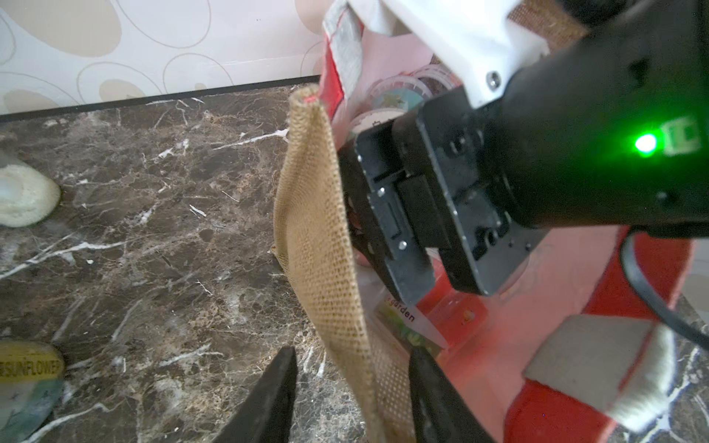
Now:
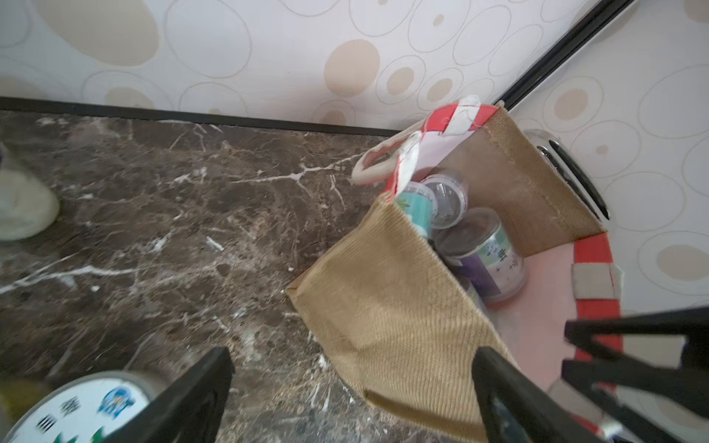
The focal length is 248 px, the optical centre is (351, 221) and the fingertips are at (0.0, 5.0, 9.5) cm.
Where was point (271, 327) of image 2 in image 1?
[257, 289]
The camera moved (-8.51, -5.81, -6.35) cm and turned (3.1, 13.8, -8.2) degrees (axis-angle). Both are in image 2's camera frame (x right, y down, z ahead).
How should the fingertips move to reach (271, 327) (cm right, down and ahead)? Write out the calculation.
Same point in image 1: (257, 289)
Lens distortion: small
With the camera's turn undone = (257, 289) rotated by (-3.1, -13.8, 8.2) degrees = (166, 293)
Shift in x = 166 - 271 = -105 px
Pixels from centre = 166 - 351 = -185 px
Depth = (focal length × move right - pixels from centre × move ahead) / shift = (248 × (-8.51) - (-185) × (-6.35)) / (-105) = (-2110.48 - 1174.75) / (-105) = -3285.23 / (-105) = 31.3 cm
Right of the camera ≈ -10.1 cm
Down from the camera ≈ 12.6 cm
From the fingertips = (right, down, depth) - fingertips = (-10.1, 12.6, 31.3) - (0.0, 5.0, 9.5) = (-10.1, 7.6, 21.8) cm
Would closing now pinch that exact spot? no
